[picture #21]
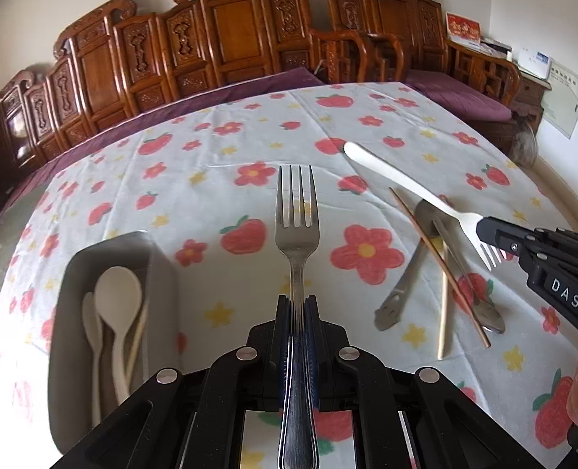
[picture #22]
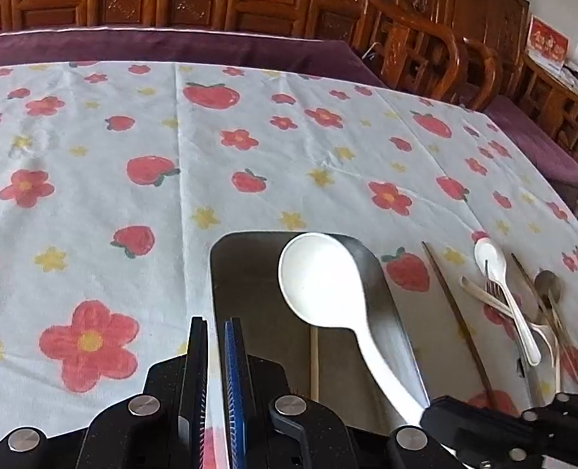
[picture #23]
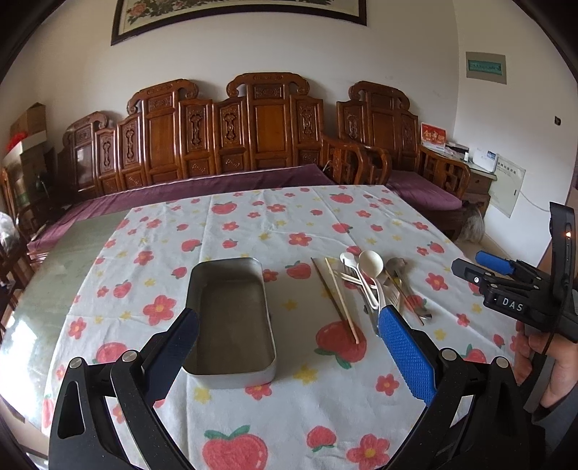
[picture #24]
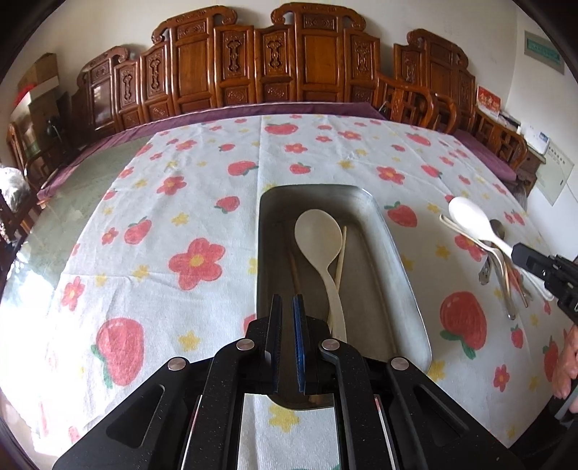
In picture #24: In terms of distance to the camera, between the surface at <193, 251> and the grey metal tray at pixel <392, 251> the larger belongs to the surface at <193, 251>.
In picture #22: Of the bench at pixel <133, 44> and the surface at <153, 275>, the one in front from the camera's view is the surface at <153, 275>.
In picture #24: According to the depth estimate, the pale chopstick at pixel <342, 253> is 23.8 cm from the camera.
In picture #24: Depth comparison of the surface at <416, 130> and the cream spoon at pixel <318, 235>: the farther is the surface at <416, 130>.
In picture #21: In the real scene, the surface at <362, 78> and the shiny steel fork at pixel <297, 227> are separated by 69.9 cm, point to point.
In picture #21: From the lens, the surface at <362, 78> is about 64.1 cm away.
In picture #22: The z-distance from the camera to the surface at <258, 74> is 60.2 cm.
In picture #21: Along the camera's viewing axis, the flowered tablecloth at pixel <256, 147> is 38.5 cm out.
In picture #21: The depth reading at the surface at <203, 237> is 27.5 cm.
